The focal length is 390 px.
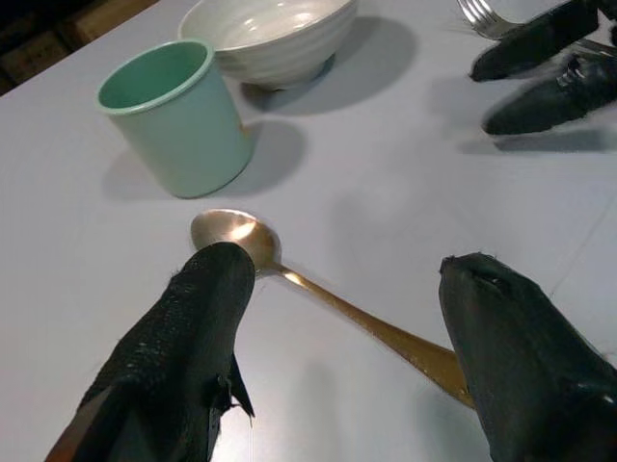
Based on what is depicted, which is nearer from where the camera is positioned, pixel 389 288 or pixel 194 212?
pixel 389 288

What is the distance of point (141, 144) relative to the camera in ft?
0.775

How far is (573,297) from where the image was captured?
0.587 feet

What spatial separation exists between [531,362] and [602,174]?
20.3cm

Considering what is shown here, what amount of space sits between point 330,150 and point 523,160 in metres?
0.125

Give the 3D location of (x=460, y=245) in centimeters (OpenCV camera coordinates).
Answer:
(8.0, 0.6, 20.8)

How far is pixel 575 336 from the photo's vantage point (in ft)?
0.210

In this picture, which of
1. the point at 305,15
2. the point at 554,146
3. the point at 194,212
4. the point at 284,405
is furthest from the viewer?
the point at 305,15

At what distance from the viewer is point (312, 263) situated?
0.225m

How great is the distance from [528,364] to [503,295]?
14 millimetres

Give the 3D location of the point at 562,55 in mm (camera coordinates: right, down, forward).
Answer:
(162, -116, 246)

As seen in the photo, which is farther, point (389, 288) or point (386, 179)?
point (386, 179)

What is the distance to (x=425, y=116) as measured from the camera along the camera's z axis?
0.277 m

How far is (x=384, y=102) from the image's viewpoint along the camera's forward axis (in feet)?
0.984

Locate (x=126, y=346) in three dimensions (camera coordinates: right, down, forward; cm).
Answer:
(-2.9, 1.8, 6.2)

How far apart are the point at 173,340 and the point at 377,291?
15.3 cm

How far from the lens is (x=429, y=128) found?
269 mm

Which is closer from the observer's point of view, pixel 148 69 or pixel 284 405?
pixel 284 405

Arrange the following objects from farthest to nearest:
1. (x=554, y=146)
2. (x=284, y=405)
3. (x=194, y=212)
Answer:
(x=194, y=212), (x=554, y=146), (x=284, y=405)

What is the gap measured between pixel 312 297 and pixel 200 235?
92 millimetres

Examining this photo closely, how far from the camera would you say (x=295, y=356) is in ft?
0.635

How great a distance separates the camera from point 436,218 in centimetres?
22.3

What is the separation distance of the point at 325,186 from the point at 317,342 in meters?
0.108
